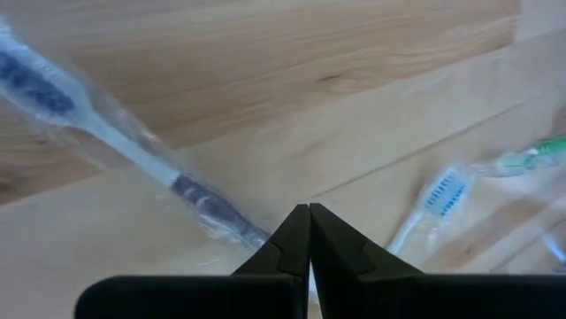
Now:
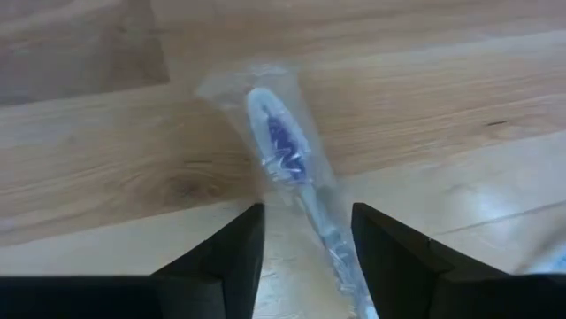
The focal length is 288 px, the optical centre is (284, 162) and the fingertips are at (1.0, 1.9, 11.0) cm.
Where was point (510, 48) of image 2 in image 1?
[317, 3]
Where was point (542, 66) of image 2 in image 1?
[354, 21]
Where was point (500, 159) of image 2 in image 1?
[343, 113]
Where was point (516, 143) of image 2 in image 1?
[355, 96]
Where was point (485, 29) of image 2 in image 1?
out of view
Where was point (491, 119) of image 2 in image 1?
[322, 74]
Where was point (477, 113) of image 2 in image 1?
[305, 69]
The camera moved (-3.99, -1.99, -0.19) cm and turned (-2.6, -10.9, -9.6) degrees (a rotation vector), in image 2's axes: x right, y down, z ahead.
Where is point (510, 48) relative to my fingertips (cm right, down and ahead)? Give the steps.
In image 1: (317, 3)
Lens distortion: small
With the camera's turn undone = (317, 3) rotated by (2.6, 10.9, 9.6) degrees = (406, -10)
Shift in x = 406 - 510 = -104 px
Pixels from centre = 406 - 284 = 122 px
Depth = (focal length * move right - pixels from centre * move ahead) / shift = (288 * (-3.99) - 122 * (-0.19)) / (-104) = (-1149.12 - (-23.18)) / (-104) = -1125.94 / (-104) = 10.8 cm
Right of the camera ~ 8.6 cm
Down from the camera ~ -4.4 cm
Offset = (right, down, depth) - fingertips = (8.6, -4.4, 10.8) - (1.0, 1.9, 11.0) = (7.6, -6.3, -0.2) cm
Would the fingertips close on that exact spot? no
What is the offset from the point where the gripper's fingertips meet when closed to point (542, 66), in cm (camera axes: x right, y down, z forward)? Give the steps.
In image 1: (354, 21)
Lens distortion: small
With the camera's turn undone = (354, 21) rotated by (2.6, 10.9, 9.6) degrees = (445, 13)
Shift in x = 445 - 542 = -97 px
Pixels from centre = 445 - 284 = 161 px
Depth = (focal length * move right - pixels from centre * move ahead) / shift = (288 * (-3.99) - 161 * (-0.19)) / (-97) = (-1149.12 - (-30.59)) / (-97) = -1118.53 / (-97) = 11.5 cm
Right of the camera ~ 10.5 cm
Down from the camera ~ -3.9 cm
Offset = (right, down, depth) - fingertips = (10.5, -3.9, 11.5) - (1.0, 1.9, 11.0) = (9.5, -5.8, 0.5) cm
Would the fingertips close on that exact spot? no
